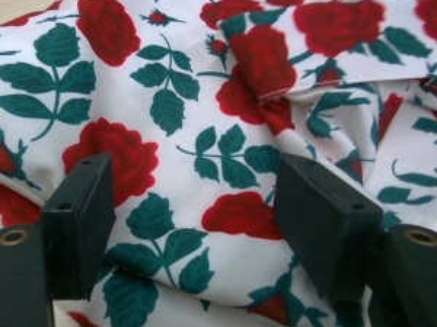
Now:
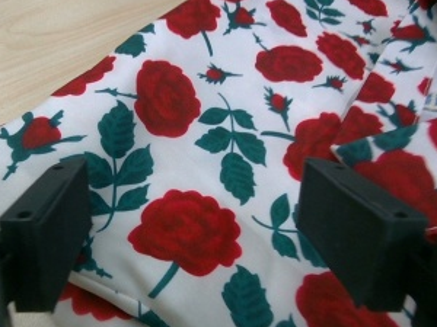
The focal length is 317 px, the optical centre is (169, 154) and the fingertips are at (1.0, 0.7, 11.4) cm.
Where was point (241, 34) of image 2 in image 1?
out of view
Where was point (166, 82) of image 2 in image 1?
[108, 12]
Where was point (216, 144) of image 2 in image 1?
[151, 79]
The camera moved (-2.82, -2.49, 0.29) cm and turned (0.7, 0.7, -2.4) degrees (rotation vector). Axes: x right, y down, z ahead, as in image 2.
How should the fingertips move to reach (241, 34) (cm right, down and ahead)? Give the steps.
Same point in image 1: out of view, so can't triangulate
Depth by eye ≈ 17.4 cm
Right of the camera = (x - centre x) * depth / focal length = (241 - 169) * 17.4 / 317 = 4.0 cm
Down from the camera = (y - centre y) * depth / focal length = (34 - 154) * 17.4 / 317 = -6.6 cm
Offset = (right, down, depth) - fingertips = (4.0, -6.6, 17.4) - (1.0, 0.7, 11.4) = (3.0, -7.3, 6.0) cm
Between the fingers? no
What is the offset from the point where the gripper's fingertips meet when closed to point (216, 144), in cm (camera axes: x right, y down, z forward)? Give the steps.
Same point in image 1: (151, 79)
Lens distortion: small
Corrected for the turn = (151, 79) rotated by (-0.7, -0.7, 2.4) degrees = (150, 82)
Disparity in x = 150 - 216 = -66 px
Pixels from centre = 150 - 169 = -19 px
Depth = (focal length * move right - pixels from centre * move ahead) / disparity = (317 * (-2.82) - (-19) * 0.29) / (-66) = (-893.94 - (-5.51)) / (-66) = -888.43 / (-66) = 13.5 cm
Right of the camera = (x - centre x) * depth / focal length = (216 - 169) * 13.5 / 317 = 2.0 cm
Down from the camera = (y - centre y) * depth / focal length = (144 - 154) * 13.5 / 317 = -0.4 cm
Offset = (right, down, depth) - fingertips = (2.0, -0.4, 13.5) - (1.0, 0.7, 11.4) = (1.0, -1.1, 2.1) cm
Between the fingers? no
